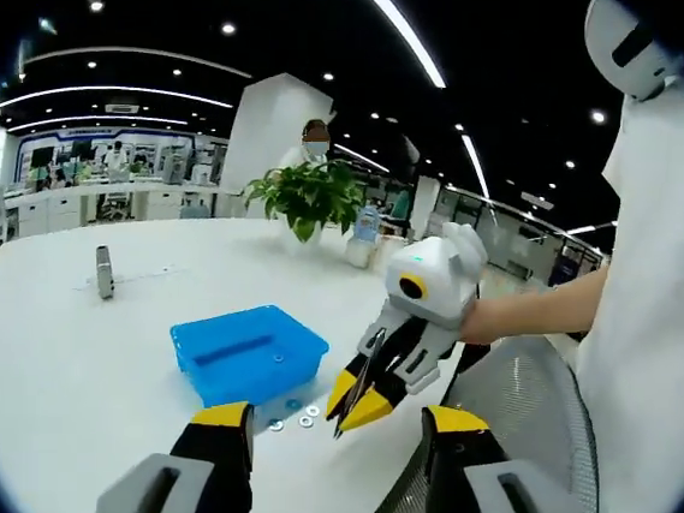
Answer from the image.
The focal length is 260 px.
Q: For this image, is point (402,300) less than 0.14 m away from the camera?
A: nope
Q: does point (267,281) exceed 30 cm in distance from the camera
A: yep
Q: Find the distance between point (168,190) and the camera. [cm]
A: 202.1 cm
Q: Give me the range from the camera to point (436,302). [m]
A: 0.186 m
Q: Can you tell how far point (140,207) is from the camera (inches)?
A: 83.8 in
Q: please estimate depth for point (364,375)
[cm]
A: 19.9 cm
